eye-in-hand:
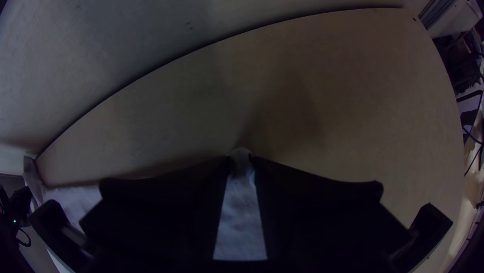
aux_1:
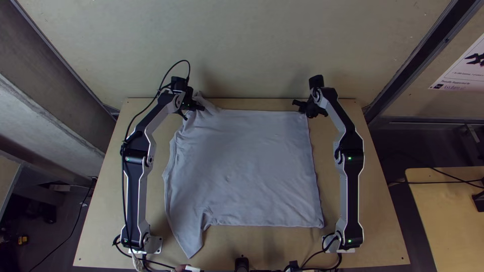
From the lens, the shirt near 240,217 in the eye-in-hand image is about 10.4 cm away.
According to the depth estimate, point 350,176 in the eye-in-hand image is 10.2 cm from the camera.
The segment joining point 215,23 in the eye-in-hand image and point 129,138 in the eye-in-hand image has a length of 12.3 cm.
